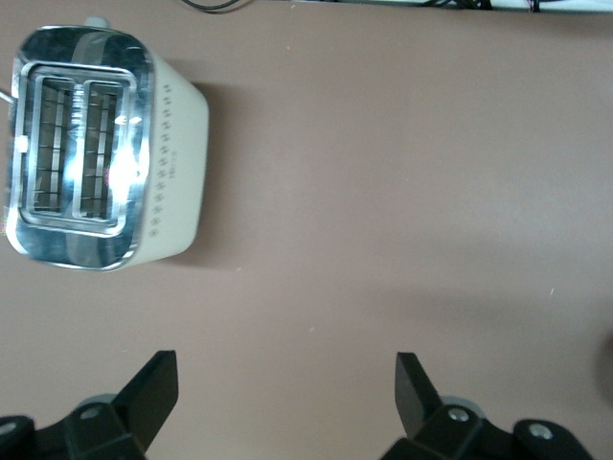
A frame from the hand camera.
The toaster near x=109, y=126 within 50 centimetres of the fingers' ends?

yep

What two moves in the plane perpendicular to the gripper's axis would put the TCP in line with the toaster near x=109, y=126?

left: 21.3 centimetres, then up: 15.9 centimetres

